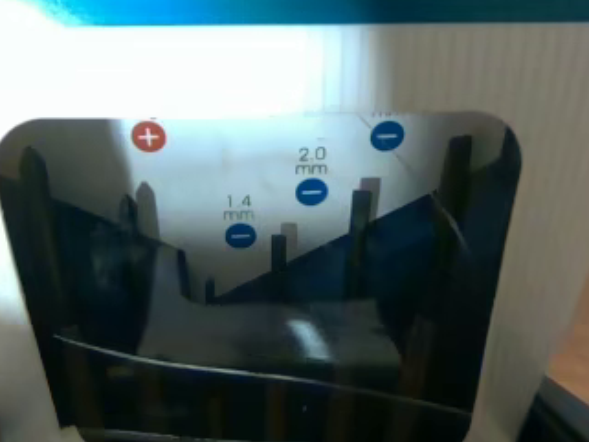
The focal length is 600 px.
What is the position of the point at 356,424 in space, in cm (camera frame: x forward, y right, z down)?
(7.7, 0.8, 2.5)

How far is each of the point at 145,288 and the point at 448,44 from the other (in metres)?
0.044

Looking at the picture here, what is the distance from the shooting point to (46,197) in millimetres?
64

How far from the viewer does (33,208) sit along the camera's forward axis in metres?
0.063

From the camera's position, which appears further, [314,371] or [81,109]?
[314,371]

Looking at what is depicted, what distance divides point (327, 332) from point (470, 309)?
0.017 metres

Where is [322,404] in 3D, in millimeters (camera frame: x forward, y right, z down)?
(76, 3, 23)

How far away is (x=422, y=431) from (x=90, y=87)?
57 millimetres

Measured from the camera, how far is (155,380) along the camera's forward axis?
74mm

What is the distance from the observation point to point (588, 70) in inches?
2.10

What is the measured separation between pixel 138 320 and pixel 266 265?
0.017 m

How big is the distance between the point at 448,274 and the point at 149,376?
1.48 inches

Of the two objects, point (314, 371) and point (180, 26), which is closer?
point (180, 26)

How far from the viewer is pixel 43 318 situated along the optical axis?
67mm

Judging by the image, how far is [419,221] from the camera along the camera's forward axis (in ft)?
0.224

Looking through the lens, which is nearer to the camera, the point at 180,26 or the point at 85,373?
the point at 180,26

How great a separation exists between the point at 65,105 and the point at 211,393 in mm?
40

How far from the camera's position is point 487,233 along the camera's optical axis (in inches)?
2.53

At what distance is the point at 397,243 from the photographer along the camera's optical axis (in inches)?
2.74

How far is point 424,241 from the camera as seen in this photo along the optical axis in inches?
2.71

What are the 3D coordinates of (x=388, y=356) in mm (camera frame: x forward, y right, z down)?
(74, 11, 16)
